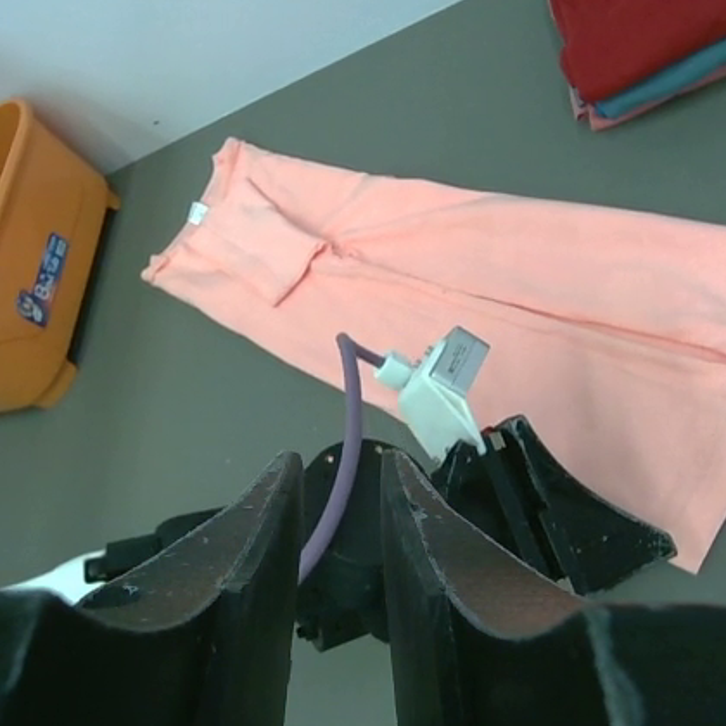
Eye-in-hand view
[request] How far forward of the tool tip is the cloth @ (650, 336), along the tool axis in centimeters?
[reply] 24.2 cm
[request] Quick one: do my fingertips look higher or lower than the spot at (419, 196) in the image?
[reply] lower
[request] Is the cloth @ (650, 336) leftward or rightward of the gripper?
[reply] right
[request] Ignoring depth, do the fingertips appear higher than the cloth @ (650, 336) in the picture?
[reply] no
